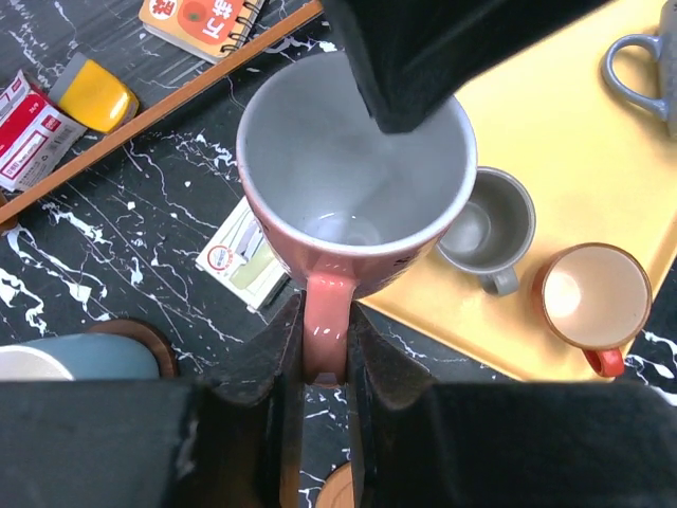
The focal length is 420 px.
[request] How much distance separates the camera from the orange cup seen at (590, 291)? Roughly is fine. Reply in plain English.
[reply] The orange cup seen at (590, 291) is at a depth of 11 inches.
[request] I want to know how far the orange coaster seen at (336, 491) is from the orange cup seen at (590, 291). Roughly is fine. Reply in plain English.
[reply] The 3D distance between the orange coaster seen at (336, 491) and the orange cup seen at (590, 291) comes to 9 inches.
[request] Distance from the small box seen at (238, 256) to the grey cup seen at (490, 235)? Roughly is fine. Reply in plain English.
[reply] Measured point to point, the grey cup seen at (490, 235) and the small box seen at (238, 256) are 7 inches apart.
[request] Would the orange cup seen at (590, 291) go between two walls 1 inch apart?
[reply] No.
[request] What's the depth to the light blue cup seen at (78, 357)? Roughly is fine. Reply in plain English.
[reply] The depth of the light blue cup seen at (78, 357) is 9 inches.
